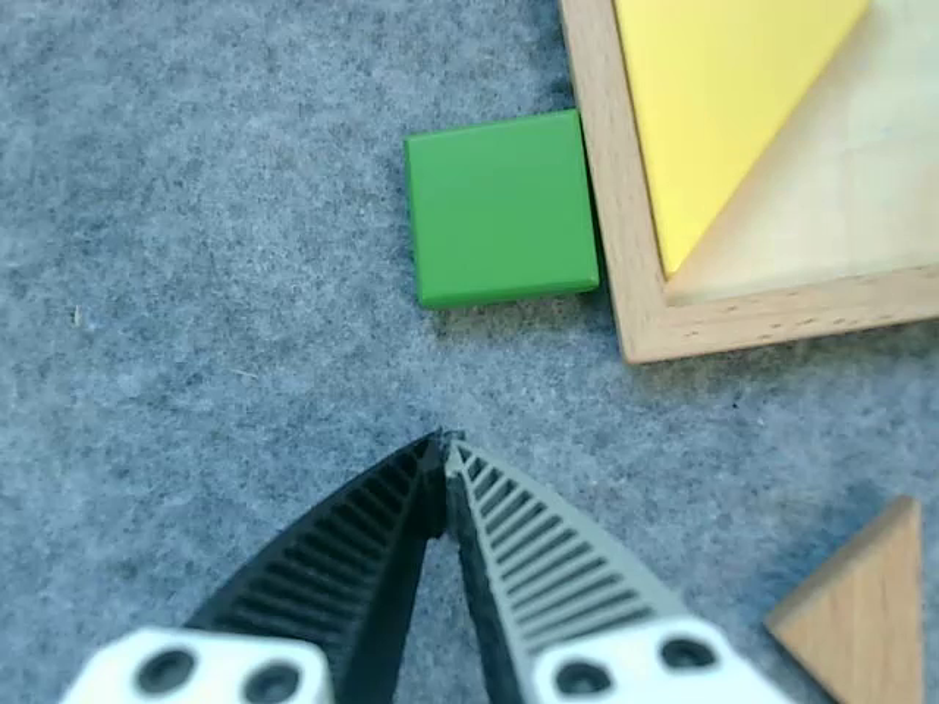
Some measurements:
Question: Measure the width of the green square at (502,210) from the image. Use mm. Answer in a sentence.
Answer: Edge to edge, the green square at (502,210) spans 34 mm.

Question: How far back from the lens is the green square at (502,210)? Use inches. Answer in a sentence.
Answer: The green square at (502,210) sits 4.9 in from the camera.

